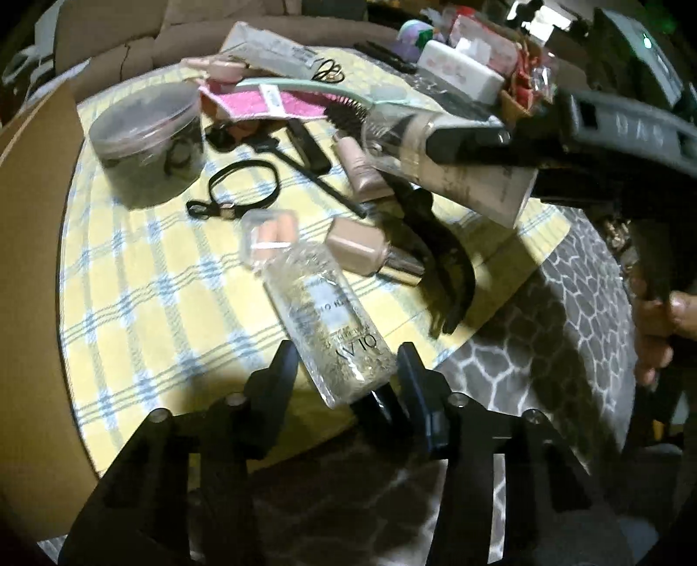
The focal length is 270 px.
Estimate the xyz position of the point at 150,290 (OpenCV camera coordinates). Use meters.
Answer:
(-0.106, 0.005, 0.119)

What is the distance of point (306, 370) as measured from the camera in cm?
12.1

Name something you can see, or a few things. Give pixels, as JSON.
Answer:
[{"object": "clear glass Olay bottle", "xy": [323, 322]}]

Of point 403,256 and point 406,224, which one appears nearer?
point 403,256

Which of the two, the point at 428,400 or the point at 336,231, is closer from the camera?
the point at 428,400

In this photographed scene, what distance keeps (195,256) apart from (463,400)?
14.8 centimetres

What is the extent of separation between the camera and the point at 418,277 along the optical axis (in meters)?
0.152

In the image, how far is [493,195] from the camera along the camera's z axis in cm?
10.5

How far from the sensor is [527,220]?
23.9cm

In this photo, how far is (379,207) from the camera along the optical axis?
0.620 feet

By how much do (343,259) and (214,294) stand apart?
0.072 metres

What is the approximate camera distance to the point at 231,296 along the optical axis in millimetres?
131

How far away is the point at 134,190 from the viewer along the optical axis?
13.0 cm

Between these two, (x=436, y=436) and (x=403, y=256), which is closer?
(x=436, y=436)

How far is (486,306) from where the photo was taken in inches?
6.57

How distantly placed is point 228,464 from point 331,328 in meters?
0.071

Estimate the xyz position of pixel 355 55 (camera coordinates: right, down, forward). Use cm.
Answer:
(2.1, -50.0, 43.9)

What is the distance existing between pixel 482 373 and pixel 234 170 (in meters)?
0.221
